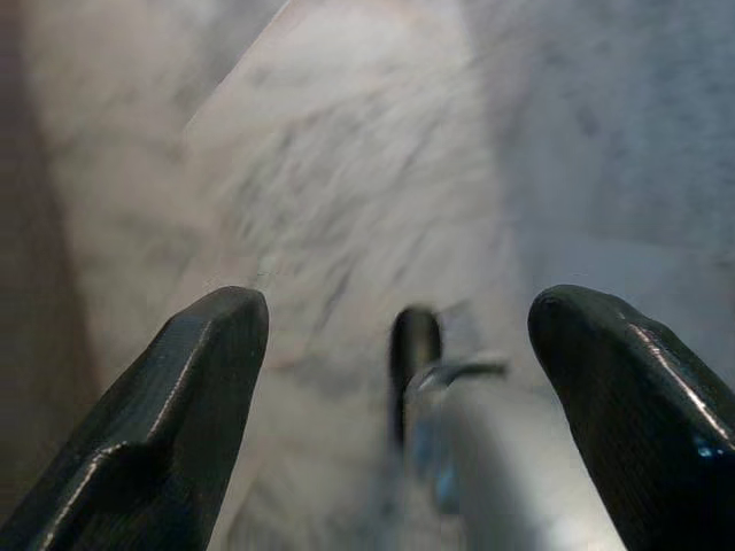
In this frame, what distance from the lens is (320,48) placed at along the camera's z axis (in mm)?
638

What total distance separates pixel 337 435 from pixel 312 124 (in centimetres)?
42.1

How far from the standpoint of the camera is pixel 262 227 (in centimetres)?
63.5

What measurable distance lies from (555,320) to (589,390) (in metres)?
0.019

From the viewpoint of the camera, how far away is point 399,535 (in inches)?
24.60

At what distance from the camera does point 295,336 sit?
2.067 ft

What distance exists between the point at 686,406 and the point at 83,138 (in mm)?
824

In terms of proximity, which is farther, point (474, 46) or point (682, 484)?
point (474, 46)

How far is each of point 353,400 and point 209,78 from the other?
481 millimetres

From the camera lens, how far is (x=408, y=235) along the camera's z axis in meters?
0.631

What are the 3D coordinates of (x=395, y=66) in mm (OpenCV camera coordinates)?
(33, -286, 638)

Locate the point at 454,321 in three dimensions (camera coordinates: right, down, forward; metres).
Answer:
(0.111, 0.063, 0.629)

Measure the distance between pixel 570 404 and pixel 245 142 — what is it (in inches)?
24.62

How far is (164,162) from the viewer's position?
654 mm

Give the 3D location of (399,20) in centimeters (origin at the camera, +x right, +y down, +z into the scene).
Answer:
(3.8, -35.1, 64.0)

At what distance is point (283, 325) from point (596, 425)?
1.893ft

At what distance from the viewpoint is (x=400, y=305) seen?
0.629 m

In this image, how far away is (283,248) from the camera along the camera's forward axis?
633 mm

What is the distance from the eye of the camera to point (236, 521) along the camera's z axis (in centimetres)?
62.7

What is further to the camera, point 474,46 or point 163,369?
point 474,46

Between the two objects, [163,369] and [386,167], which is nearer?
[163,369]
